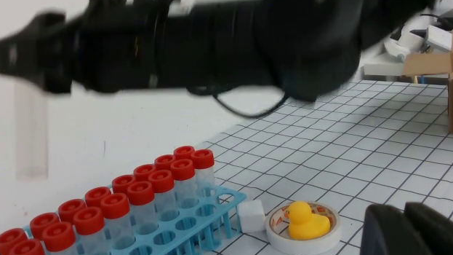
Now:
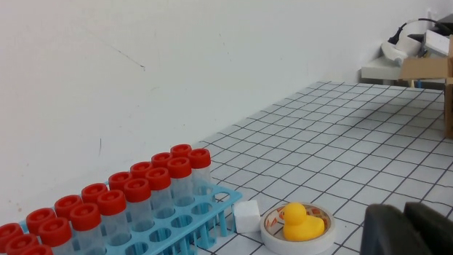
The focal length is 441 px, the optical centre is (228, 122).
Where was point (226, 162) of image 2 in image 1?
[230, 162]
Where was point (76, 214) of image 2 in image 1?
[80, 218]
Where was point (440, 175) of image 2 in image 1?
[445, 171]
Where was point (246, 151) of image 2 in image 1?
[249, 151]
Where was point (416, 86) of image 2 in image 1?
[419, 82]
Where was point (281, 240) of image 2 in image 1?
[286, 239]
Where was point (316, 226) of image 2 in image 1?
[322, 224]
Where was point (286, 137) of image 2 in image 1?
[290, 135]
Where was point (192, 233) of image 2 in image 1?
[196, 235]
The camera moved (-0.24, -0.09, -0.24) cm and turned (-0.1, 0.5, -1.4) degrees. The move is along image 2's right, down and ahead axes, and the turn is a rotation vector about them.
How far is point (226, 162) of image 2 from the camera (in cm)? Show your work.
In image 1: (230, 162)
Lens distortion: small
With the camera's turn undone = (230, 162) rotated by (0.1, -0.5, 1.4) degrees = (225, 161)
Disparity in x = 225 - 226 = -1 px, too small to triangulate
Depth ~ 80.5 cm
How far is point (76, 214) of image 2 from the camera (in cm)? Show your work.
In image 1: (80, 218)
Lens distortion: small
With the camera's turn undone = (80, 218) rotated by (0.1, -0.5, 1.4) degrees = (73, 214)
Disparity in x = 73 - 76 = -3 px, too small to triangulate
Depth ~ 46.1 cm
